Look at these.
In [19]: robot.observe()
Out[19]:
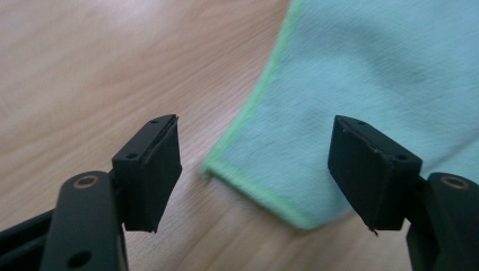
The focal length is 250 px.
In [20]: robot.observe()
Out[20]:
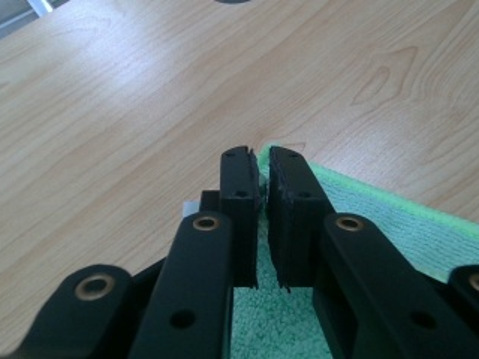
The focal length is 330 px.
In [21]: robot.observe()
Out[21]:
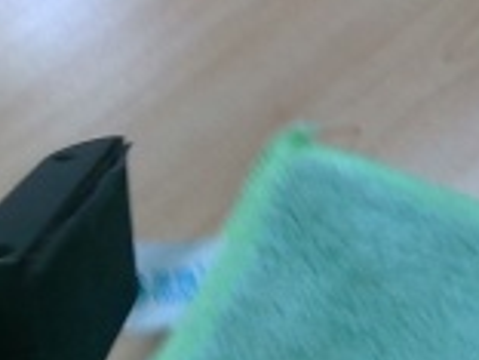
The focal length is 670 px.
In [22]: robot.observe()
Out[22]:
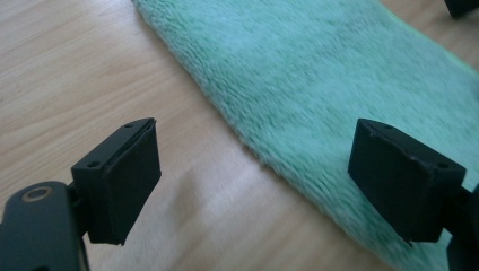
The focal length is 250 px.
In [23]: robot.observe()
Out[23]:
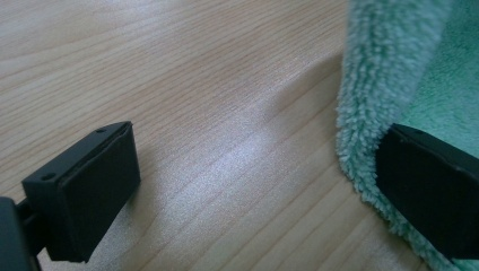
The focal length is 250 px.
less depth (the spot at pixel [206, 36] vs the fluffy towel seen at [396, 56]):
The fluffy towel seen at [396, 56]
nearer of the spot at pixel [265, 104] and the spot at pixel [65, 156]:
The spot at pixel [65, 156]
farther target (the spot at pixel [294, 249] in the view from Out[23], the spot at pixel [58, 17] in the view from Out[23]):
The spot at pixel [58, 17] in the view from Out[23]
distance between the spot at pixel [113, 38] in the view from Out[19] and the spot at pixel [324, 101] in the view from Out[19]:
14 centimetres
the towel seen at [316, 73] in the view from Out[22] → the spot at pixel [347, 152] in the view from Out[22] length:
5 centimetres
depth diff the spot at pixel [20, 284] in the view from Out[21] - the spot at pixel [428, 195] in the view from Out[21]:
-10 centimetres
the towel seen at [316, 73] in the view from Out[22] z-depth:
14 centimetres
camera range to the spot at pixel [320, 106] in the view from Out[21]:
20 centimetres
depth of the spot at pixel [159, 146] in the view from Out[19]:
8 centimetres
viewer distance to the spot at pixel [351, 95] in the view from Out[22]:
13 centimetres
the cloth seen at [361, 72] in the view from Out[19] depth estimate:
14 centimetres
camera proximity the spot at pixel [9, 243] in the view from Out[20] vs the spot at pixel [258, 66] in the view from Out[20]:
The spot at pixel [9, 243] in the view from Out[20]
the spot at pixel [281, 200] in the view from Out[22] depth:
12 centimetres
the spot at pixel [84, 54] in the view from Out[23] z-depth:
12 centimetres
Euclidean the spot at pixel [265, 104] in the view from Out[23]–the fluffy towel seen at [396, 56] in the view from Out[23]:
5 centimetres
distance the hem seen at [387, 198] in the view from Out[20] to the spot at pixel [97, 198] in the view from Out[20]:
14 centimetres
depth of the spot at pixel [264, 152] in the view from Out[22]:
13 centimetres
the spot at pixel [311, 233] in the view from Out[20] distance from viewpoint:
9 centimetres
